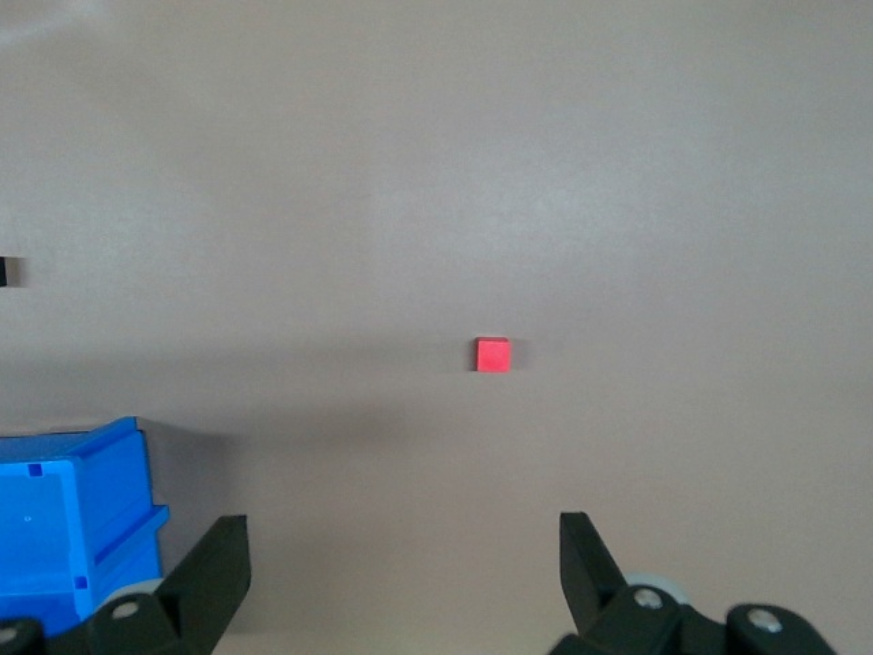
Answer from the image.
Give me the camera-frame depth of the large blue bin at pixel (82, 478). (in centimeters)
approx. 50.7 cm
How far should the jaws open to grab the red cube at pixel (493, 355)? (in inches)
approx. 1.6 in
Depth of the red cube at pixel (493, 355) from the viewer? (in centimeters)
approx. 59.6 cm
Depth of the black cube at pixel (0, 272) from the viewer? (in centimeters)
approx. 62.2 cm
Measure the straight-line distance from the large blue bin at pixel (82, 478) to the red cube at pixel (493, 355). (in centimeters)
approx. 43.2 cm
